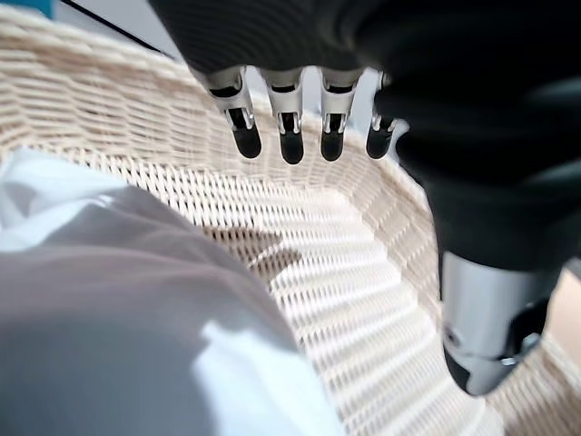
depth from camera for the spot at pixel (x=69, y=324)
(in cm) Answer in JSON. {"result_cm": 11.3}
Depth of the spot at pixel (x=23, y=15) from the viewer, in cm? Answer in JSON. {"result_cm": 13.3}
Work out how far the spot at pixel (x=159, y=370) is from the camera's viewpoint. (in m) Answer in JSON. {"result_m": 0.120}
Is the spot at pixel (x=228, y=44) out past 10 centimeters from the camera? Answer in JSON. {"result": false}
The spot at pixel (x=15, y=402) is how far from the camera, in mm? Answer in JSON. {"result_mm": 95}
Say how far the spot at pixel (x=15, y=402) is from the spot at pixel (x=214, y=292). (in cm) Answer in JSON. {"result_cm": 8.2}
